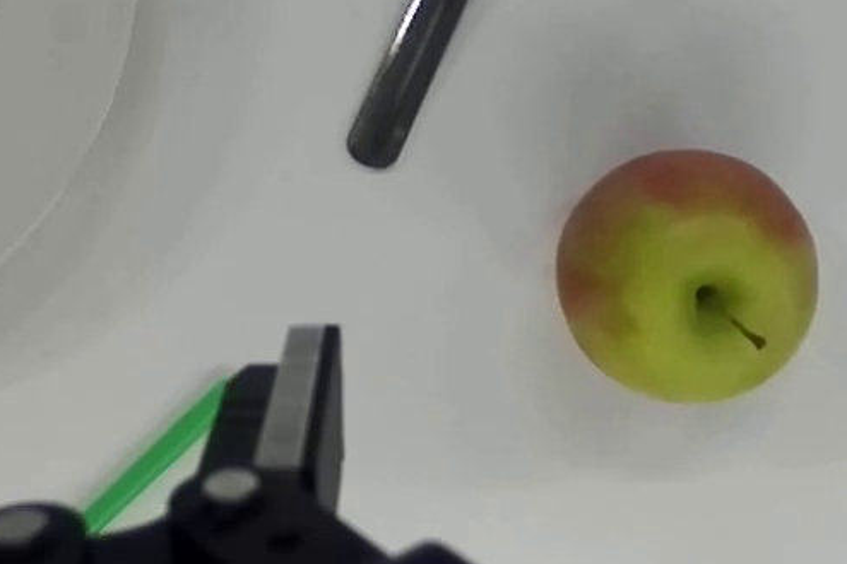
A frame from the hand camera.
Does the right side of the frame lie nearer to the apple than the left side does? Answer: Yes.
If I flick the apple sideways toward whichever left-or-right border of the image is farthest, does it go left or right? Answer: Left.
